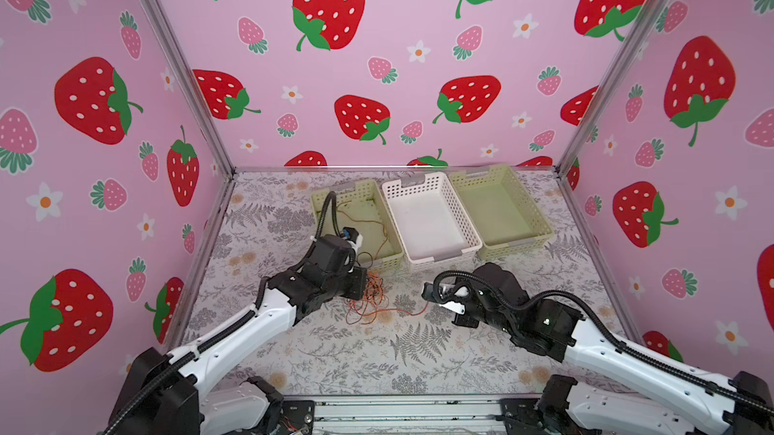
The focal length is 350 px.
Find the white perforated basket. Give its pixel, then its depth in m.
(426, 217), 1.090 m
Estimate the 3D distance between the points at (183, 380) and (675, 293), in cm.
98.8
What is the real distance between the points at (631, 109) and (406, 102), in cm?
61.3
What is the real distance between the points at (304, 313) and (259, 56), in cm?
72.2
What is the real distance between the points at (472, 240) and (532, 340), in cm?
46.9
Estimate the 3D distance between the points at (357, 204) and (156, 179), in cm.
55.2
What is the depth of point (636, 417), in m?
0.540
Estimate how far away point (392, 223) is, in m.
0.991
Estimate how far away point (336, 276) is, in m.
0.697
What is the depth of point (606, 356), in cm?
48.8
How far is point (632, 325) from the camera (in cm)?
93.6
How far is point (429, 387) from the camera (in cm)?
79.6
